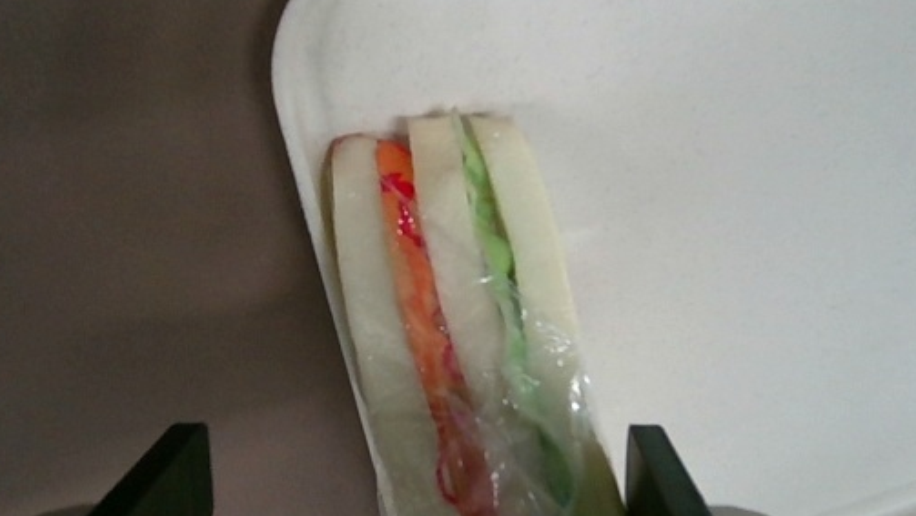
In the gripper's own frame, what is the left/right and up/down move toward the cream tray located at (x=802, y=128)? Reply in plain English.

It needs 11.1 centimeters right and 6.7 centimeters up.

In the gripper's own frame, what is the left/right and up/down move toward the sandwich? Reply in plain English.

It needs 0.8 centimeters right and 2.2 centimeters up.

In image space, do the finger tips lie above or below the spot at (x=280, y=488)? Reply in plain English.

The finger tips appear above the spot at (x=280, y=488) in the picture.

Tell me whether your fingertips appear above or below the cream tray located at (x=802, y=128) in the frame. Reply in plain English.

The fingertips appear below the cream tray located at (x=802, y=128) in the frame.

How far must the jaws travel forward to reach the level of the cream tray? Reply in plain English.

Roughly 6.0 centimeters ahead of the tips.

